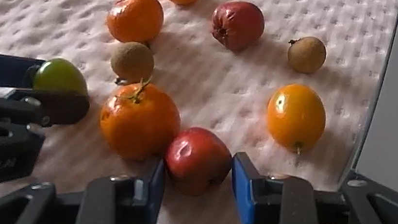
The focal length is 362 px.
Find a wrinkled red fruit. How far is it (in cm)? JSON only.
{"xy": [197, 159], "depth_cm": 13.8}
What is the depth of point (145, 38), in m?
0.24
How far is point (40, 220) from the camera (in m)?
0.07
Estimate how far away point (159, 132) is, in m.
0.17
